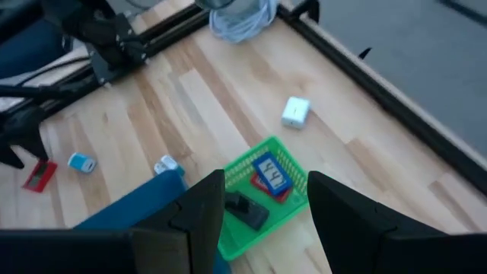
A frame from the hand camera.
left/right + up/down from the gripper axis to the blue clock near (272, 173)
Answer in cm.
right: 3.1 centimeters; down: 12.6 centimeters
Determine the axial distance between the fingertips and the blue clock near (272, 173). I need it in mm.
about 240 millimeters
